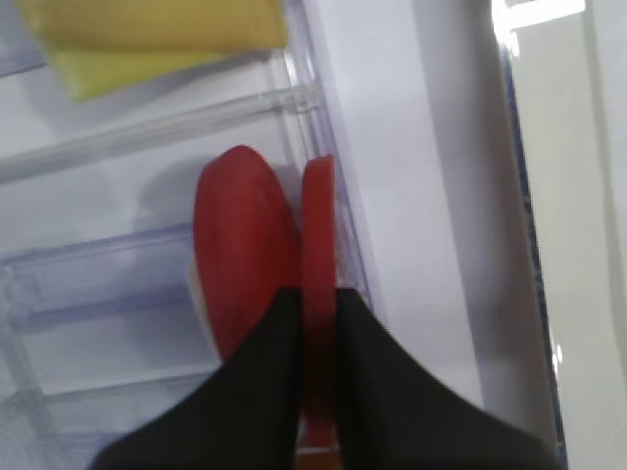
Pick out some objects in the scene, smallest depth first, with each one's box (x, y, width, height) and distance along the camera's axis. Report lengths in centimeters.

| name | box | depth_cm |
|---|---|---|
| red plastic object | [302, 157, 34, 290] | 10.3 |
| yellow packet | [46, 47, 178, 54] | 10.5 |
| red plastic object | [193, 146, 108, 214] | 12.4 |
| clear plastic organizer tray | [0, 0, 45, 77] | 19.1 |
| clear plastic organizer tray | [0, 0, 367, 470] | 21.9 |

